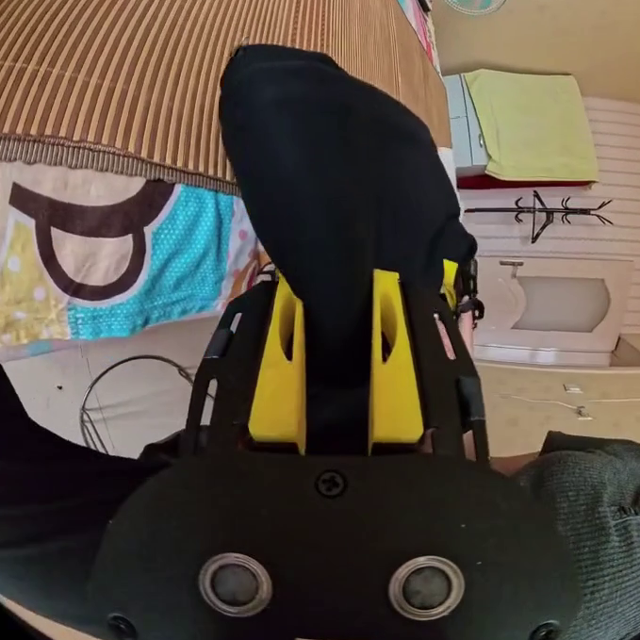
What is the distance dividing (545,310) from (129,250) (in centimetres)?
318.8

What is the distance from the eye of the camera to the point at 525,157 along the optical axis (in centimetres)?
162.2

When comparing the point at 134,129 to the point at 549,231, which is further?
the point at 549,231

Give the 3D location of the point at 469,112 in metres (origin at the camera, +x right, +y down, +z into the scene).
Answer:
(1.359, -1.853, 1.679)

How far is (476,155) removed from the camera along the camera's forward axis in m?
1.794

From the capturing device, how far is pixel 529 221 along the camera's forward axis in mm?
2046

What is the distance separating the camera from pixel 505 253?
2292 millimetres

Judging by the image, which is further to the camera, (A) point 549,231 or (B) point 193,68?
(A) point 549,231

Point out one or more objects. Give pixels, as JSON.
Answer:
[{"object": "black fabric pants", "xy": [330, 173]}, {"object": "striped brown woven mat", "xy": [123, 4]}]

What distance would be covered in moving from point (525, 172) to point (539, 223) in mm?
611

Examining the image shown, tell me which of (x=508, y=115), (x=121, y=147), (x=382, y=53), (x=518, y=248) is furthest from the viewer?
(x=518, y=248)

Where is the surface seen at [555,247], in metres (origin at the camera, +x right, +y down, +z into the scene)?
(2.377, -0.644, 1.944)

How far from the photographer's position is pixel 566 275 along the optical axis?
1939 millimetres

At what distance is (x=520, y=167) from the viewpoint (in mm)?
1677

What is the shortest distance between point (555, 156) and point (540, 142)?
195 millimetres

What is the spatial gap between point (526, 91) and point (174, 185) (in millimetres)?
3069

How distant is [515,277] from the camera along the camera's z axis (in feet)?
7.511

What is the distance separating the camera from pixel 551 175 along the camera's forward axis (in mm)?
1571
